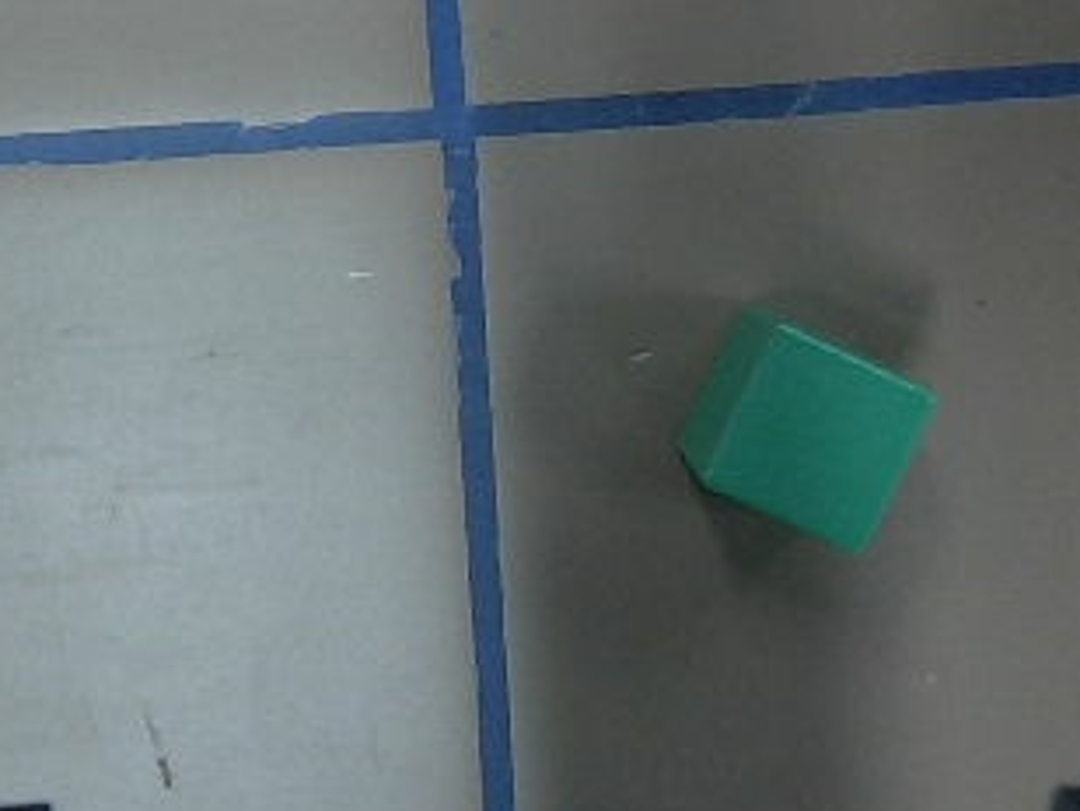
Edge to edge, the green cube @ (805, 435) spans 0.058m.
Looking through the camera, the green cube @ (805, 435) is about 0.441m away.
